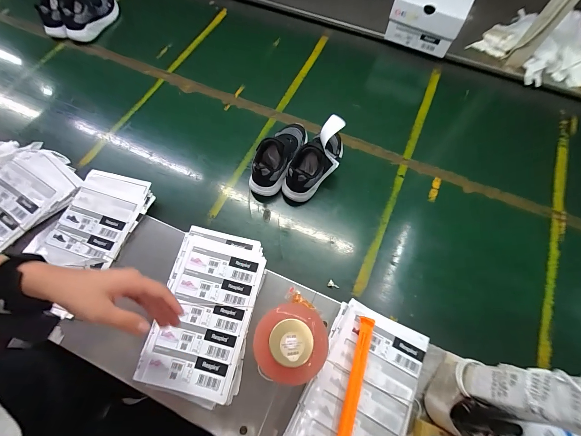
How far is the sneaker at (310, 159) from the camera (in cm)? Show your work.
Opposite edges: (346, 123), (284, 195)
Physical size across the line of sight ≈ 21.0 cm
Apparent size = √((346 - 284)² + (195 - 123)²) = 95 px
Focal length ≈ 280 px
Depth = focal length × physical size / apparent size = 280 × 21.0 / 95 = 61.9 cm
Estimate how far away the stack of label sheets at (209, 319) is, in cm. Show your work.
Opposite edges: (235, 235), (181, 396)
Physical size across the line of sight ≈ 30.5 cm
Apparent size = √((235 - 181)² + (396 - 235)²) = 170 px
Depth = focal length × physical size / apparent size = 280 × 30.5 / 170 = 50.2 cm
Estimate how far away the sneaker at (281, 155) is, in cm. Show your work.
Opposite edges: (293, 123), (254, 193)
Physical size across the line of sight ≈ 18.3 cm
Apparent size = √((293 - 254)² + (193 - 123)²) = 80 px
Depth = focal length × physical size / apparent size = 280 × 18.3 / 80 = 64.0 cm
